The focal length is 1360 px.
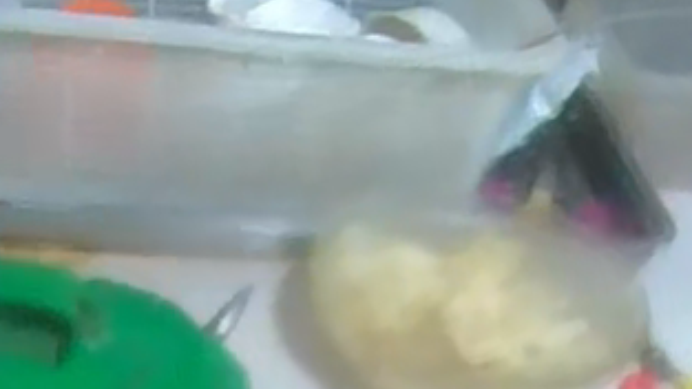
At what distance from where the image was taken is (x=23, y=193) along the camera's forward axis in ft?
3.472

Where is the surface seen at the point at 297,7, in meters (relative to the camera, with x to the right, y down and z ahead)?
(-0.044, -0.167, 1.219)

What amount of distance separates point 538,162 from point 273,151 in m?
0.323

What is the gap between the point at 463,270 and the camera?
93.4 cm

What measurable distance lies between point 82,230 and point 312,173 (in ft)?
0.624

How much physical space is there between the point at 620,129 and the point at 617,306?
310 millimetres

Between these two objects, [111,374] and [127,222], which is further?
[127,222]

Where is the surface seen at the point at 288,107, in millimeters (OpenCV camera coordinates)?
(-45, -68, 1064)

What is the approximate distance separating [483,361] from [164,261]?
0.336 meters

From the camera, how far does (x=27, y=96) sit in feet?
3.384

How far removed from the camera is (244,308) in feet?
3.446

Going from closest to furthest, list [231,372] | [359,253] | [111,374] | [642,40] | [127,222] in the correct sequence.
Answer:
[111,374] → [231,372] → [359,253] → [127,222] → [642,40]

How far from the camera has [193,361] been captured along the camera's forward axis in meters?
0.706

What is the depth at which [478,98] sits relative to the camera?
1044mm

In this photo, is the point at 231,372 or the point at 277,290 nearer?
the point at 231,372

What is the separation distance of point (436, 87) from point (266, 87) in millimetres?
131

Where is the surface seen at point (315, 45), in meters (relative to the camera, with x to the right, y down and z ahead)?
(-0.024, -0.115, 1.050)

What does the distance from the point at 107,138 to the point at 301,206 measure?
6.48 inches

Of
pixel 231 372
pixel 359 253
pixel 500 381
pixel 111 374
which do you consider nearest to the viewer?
pixel 111 374

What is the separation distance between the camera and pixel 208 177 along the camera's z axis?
108.8 centimetres

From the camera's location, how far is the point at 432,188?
1075mm

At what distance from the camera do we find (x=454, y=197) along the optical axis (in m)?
1.074
